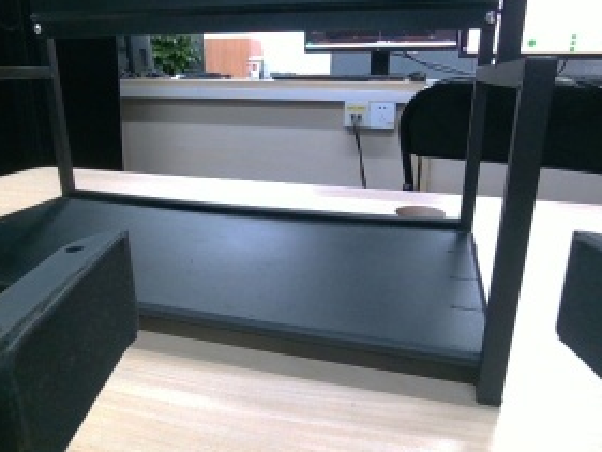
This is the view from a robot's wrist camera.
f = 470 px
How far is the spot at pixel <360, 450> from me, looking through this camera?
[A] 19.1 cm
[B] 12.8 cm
A
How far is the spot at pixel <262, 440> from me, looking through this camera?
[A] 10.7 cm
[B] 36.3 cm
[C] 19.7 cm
C
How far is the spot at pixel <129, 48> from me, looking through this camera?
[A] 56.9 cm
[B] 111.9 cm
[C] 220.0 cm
C
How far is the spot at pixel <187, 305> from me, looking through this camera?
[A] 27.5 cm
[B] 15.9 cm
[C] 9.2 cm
A
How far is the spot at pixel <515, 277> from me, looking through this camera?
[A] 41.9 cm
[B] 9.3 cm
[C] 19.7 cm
C
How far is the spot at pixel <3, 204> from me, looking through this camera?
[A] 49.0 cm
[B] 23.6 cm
A
